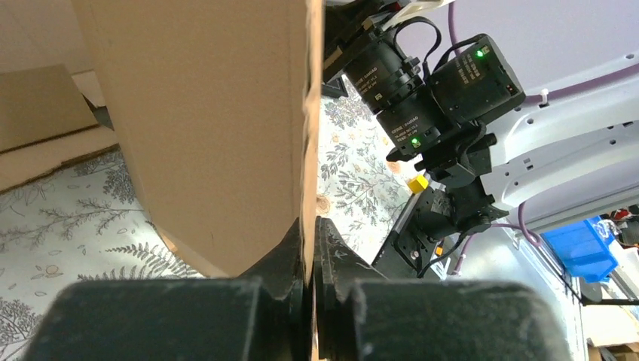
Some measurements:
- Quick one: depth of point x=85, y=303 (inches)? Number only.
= 1.2
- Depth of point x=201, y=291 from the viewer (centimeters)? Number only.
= 3.2
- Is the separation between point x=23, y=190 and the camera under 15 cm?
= No
